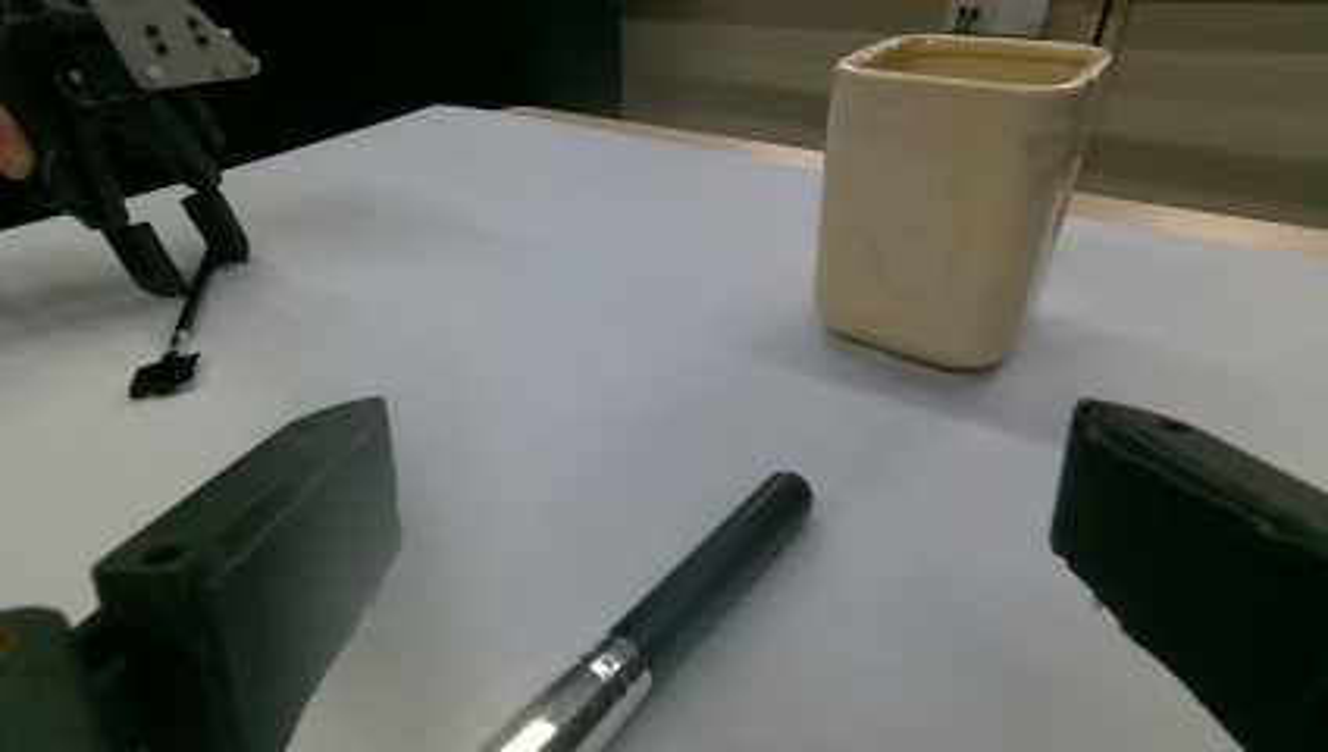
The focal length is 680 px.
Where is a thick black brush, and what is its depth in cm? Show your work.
Position in the image: (690, 596)
Opposite edges: (634, 607), (679, 655)
Size in pixels = sqrt((679 - 634)^2 + (655 - 607)^2) = 66 px
Actual size: about 1.6 cm
Distance = focal length * actual size / size in pixels = 680 * 1.6 / 66 = 16.5 cm
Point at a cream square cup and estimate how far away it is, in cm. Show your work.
Position in the image: (956, 195)
Opposite edges: (825, 179), (1063, 213)
Size in pixels = sqrt((1063 - 825)^2 + (213 - 179)^2) = 240 px
Actual size: about 8.3 cm
Distance = focal length * actual size / size in pixels = 680 * 8.3 / 240 = 23.5 cm
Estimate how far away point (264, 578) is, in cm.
5.8
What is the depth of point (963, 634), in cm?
17.6
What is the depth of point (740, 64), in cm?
158.9
